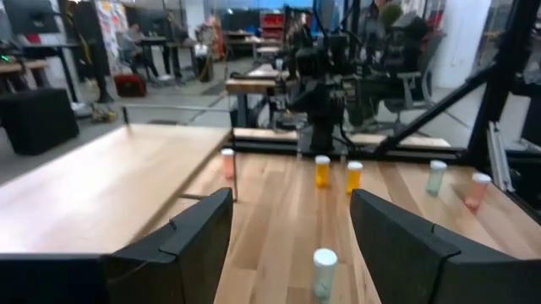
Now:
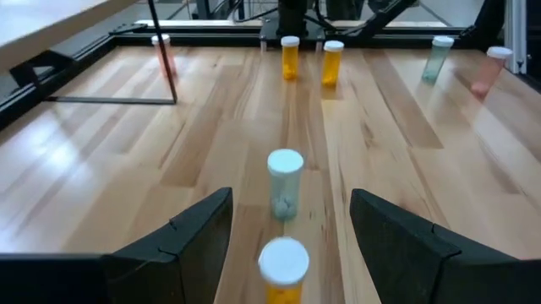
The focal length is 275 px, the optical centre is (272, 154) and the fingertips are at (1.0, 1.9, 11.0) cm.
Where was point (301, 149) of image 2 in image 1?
[333, 247]
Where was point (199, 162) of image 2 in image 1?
[258, 250]
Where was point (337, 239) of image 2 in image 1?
out of view
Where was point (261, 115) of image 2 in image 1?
[301, 215]
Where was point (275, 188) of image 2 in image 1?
[318, 275]
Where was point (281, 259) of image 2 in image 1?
out of view
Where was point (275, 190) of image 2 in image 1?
[315, 276]
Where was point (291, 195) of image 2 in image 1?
[326, 281]
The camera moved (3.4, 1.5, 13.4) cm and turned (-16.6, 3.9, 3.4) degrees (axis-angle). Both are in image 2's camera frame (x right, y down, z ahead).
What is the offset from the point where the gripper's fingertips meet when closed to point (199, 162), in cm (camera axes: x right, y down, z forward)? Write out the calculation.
Match in image 1: (258, 250)
Lens distortion: small
Corrected for the turn = (258, 250) rotated by (16.6, -3.9, -3.4) degrees = (243, 168)
Parallax in x = 243 - 199 = 44 px
Pixels from centre = 243 - 272 = -29 px
Depth = (focal length × move right - pixels from centre × move ahead) / parallax = (275 × 3.4 - (-29) × 13.4) / 44 = (935 - (-388.6)) / 44 = 1323.6 / 44 = 30.1 cm
Right of the camera = (x - centre x) × depth / focal length = (199 - 272) × 30.1 / 275 = -8.0 cm
Down from the camera = (y - centre y) × depth / focal length = (162 - 154) × 30.1 / 275 = 0.9 cm
From the fingertips = (right, down, depth) - fingertips = (-8.0, 0.9, 30.1) - (1.0, 1.9, 11.0) = (-9.0, -1.0, 19.1) cm
Would closing now pinch that exact spot? no
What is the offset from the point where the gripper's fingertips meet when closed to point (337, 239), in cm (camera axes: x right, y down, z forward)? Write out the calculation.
Match in image 1: out of view, so can't triangulate
Depth by eye ≈ 22.5 cm
Right of the camera = (x - centre x) × depth / focal length = (337 - 272) × 22.5 / 275 = 5.3 cm
Down from the camera = (y - centre y) × depth / focal length = (239 - 154) × 22.5 / 275 = 7.0 cm
From the fingertips = (right, down, depth) - fingertips = (5.3, 7.0, 22.5) - (1.0, 1.9, 11.0) = (4.3, 5.1, 11.5) cm
Would closing now pinch that exact spot? no
